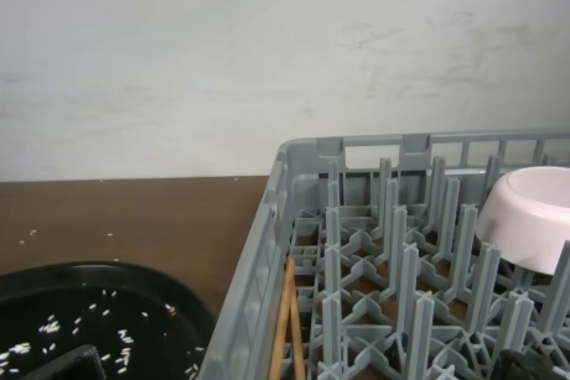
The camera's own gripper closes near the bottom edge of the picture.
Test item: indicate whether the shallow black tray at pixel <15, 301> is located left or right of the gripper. left
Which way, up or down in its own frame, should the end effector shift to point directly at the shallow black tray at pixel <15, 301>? down
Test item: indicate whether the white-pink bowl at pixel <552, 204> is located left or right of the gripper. right
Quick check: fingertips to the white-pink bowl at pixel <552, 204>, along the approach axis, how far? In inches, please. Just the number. 8.2
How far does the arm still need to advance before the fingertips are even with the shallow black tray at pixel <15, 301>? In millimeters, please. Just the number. 256
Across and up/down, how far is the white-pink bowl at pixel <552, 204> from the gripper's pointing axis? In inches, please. right: 7.7; down: 1.7
